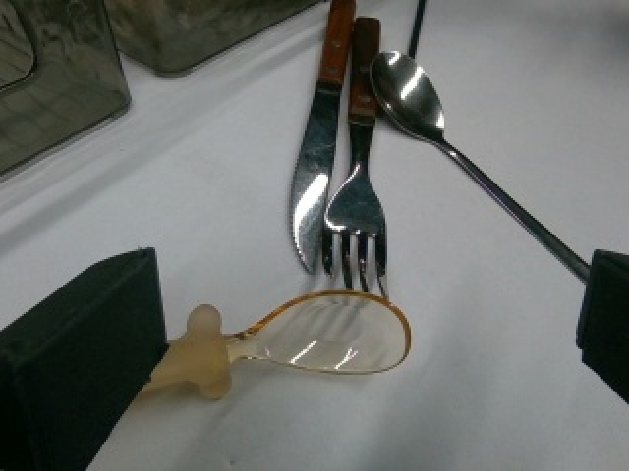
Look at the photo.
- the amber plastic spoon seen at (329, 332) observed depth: 0.130 m
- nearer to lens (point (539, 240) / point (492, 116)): Point (539, 240)
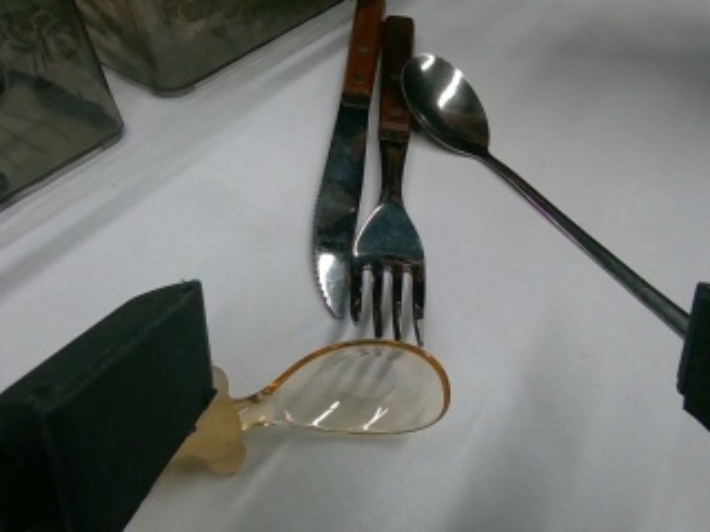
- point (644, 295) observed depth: 0.156 m
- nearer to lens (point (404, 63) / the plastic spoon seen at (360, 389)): The plastic spoon seen at (360, 389)
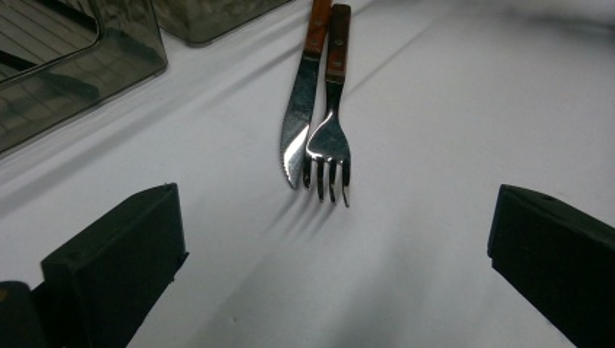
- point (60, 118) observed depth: 0.159 m
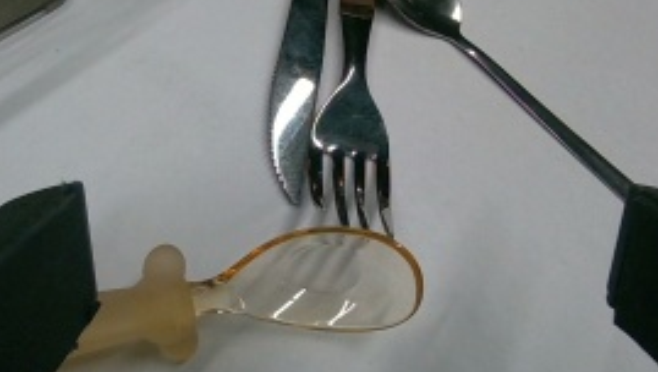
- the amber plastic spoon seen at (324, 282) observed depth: 0.133 m
